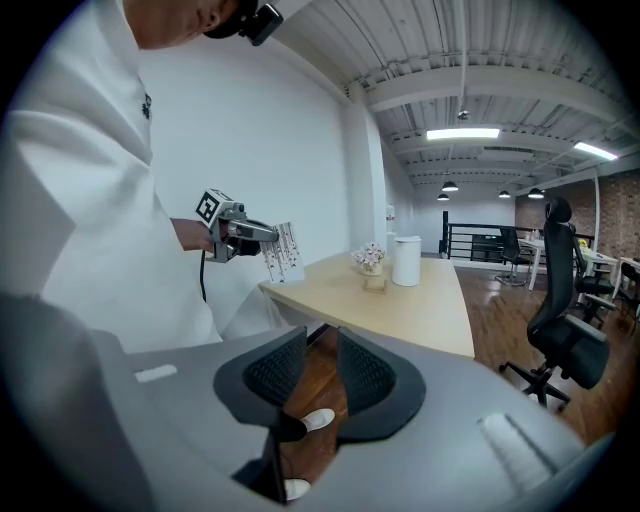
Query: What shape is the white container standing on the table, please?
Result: Cylindrical
Query: What distance separates the holder at column 376, row 283 from the camera? Answer in a sentence.
Result: Relative to the camera, the holder at column 376, row 283 sits at a depth of 72.1 cm.
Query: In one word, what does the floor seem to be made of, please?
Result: Wood
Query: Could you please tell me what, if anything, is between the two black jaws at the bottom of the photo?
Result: Nothing, they're empty
